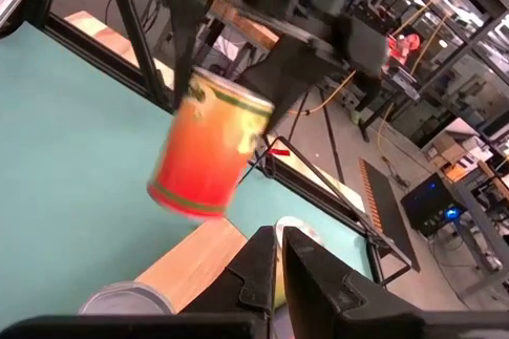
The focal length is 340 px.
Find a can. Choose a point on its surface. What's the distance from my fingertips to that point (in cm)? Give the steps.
Where the fingertips would meet: at (287, 245), depth ≈ 10.9 cm
Can: at (224, 114), depth ≈ 22.7 cm
Forward = object depth − fingertip depth = 22.7 − 10.9 = 11.8 cm
Right of the fingertips ≈ -3.0 cm
Down from the fingertips ≈ -6.7 cm
Distance = √(forward² + right² + down²) = √(11.8² + (-3.0)² + (-6.7)²) = 13.9 cm
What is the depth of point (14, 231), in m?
0.32
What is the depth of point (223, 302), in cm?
6.0
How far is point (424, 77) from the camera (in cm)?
424.6
